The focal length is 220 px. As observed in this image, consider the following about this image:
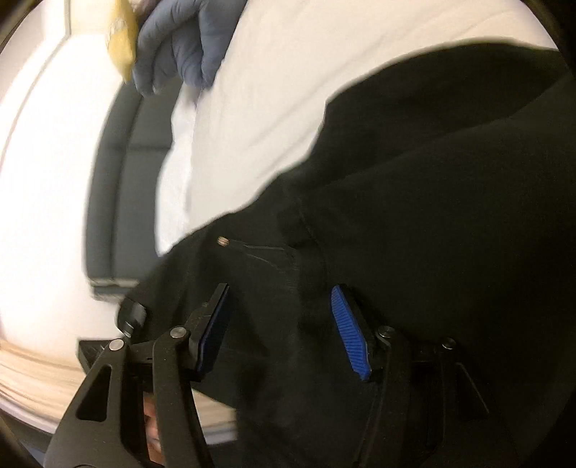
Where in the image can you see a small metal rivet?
[223, 241]

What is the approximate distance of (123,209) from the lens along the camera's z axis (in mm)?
1266

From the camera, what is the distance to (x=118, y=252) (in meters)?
1.230

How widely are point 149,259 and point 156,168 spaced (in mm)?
654

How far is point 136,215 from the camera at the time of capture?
4.305 ft

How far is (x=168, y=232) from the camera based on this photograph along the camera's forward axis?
1060 mm

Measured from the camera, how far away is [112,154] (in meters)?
1.203

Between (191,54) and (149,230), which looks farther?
(149,230)

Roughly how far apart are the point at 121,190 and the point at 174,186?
23.37 inches

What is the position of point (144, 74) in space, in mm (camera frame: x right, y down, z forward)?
(-660, -765, 697)

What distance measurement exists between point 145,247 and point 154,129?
0.892 meters

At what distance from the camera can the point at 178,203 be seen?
3.359 ft

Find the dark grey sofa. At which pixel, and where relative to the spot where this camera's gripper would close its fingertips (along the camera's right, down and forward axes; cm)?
(119,172), offset (-118.9, -48.6, 111.8)

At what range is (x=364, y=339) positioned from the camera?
74mm

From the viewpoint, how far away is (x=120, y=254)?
4.056ft

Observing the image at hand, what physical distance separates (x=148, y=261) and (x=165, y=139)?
0.904 metres

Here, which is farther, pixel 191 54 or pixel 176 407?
pixel 191 54

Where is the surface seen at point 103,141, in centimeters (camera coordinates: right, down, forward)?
(-134.7, -69.9, 114.8)

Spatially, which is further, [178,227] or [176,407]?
[178,227]
